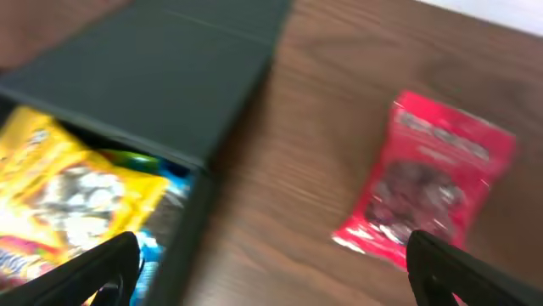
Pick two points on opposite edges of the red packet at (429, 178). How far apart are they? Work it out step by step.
Physical span ≈ 16.3 cm
Edge pixels: (392, 262), (461, 110)
Apparent span = √((461 - 392)² + (262 - 110)²) = 167 px
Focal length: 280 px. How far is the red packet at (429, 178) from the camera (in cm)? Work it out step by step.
Distance from the camera = focal length × physical span / apparent span = 280 × 16.3 / 167 = 27.3 cm
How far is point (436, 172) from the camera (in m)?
0.252
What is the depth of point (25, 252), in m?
0.247
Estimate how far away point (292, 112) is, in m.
0.302
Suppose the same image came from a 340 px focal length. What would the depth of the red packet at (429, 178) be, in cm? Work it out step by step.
Distance from the camera = focal length × physical span / apparent span = 340 × 16.3 / 167 = 33.2 cm
